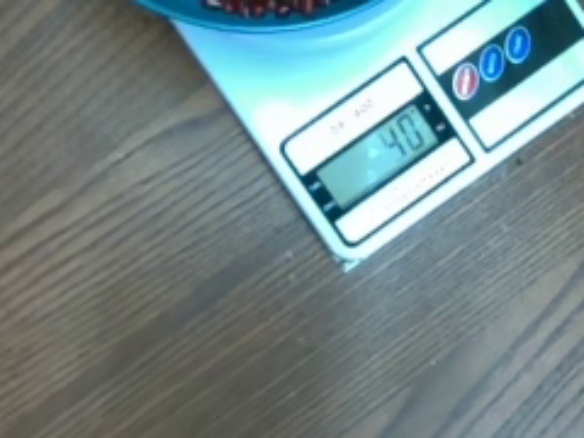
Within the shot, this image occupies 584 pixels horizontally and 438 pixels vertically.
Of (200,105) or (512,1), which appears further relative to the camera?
(200,105)

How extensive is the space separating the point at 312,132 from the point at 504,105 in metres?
0.086

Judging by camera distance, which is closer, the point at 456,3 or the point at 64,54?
the point at 456,3

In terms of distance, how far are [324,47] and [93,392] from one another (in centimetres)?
18.3

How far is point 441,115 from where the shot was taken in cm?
34.2

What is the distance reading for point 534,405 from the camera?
1.176ft

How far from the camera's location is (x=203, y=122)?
362 millimetres

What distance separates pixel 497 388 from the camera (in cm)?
35.9

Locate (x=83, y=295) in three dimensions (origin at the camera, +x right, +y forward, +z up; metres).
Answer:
(-0.092, 0.361, -0.034)

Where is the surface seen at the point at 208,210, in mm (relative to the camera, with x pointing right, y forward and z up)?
(-37, 361, 4)

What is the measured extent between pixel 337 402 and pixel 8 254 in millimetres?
161

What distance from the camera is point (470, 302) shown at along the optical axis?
1.178 feet

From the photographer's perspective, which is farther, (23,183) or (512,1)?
(23,183)

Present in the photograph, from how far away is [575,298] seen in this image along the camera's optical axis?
0.359m

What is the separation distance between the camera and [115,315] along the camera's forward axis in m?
0.361

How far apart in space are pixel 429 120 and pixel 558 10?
77mm

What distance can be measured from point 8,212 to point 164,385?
10.4 cm

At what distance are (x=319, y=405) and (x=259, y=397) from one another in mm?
27

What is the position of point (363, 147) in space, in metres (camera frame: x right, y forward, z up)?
(0.032, 0.343, 0.032)

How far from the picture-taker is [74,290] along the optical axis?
14.23 inches

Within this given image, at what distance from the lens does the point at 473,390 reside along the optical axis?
1.177ft
